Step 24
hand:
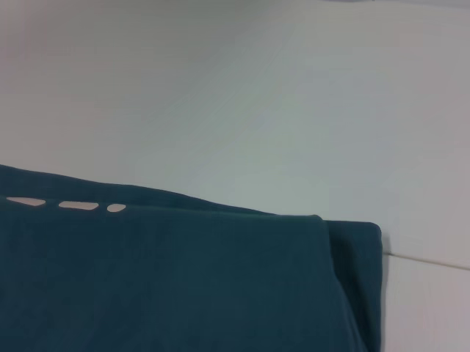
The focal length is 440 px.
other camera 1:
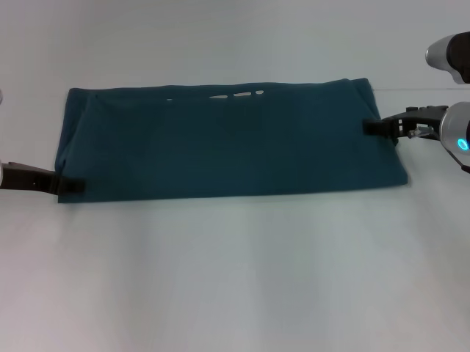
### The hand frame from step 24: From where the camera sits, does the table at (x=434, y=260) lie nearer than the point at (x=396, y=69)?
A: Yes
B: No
A

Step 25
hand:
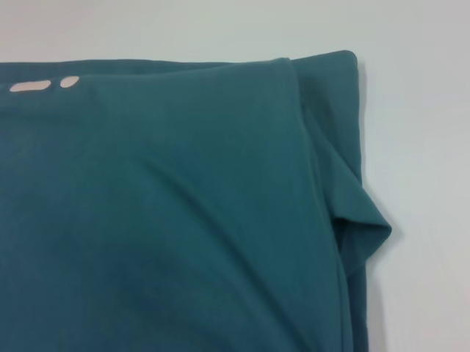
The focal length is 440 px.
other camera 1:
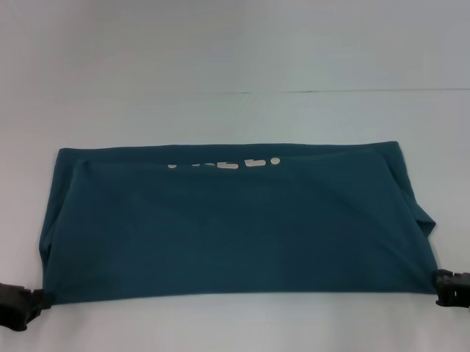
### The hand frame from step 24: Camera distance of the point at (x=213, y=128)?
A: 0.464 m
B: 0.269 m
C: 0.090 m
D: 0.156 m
A

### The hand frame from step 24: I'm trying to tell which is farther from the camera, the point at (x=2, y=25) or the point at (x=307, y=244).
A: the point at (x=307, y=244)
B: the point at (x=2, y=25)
B

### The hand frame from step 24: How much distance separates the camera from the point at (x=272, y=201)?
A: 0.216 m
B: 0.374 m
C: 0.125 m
B

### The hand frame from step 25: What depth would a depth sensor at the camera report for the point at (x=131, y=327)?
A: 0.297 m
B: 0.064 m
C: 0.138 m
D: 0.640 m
A

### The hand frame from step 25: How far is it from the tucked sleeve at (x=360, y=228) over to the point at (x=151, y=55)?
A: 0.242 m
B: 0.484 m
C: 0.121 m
A

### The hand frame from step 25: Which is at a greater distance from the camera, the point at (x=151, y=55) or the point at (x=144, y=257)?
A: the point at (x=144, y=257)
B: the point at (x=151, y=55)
B

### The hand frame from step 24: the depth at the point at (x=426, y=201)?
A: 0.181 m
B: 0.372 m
B

